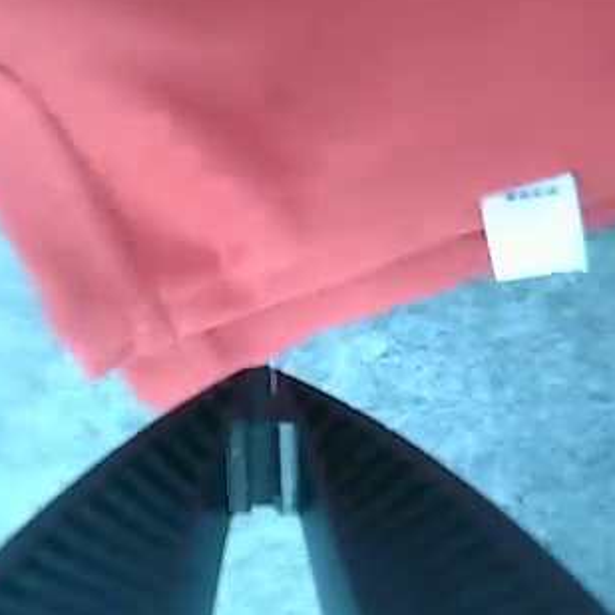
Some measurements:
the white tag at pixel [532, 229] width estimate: 1.7 cm
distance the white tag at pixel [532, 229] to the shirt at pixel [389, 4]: 4.8 cm
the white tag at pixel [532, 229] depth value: 16.0 cm
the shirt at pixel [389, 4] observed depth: 14.0 cm
